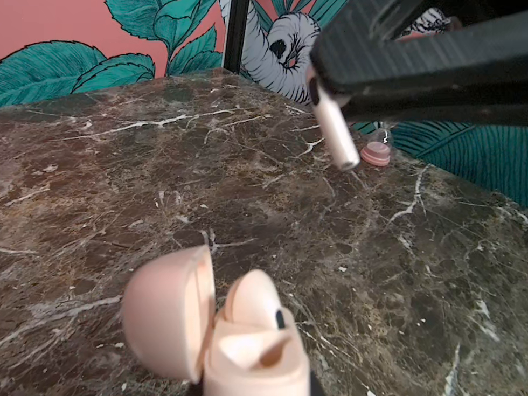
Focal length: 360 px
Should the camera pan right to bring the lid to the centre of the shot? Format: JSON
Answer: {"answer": "no"}
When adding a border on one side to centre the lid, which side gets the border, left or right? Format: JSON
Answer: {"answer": "left"}
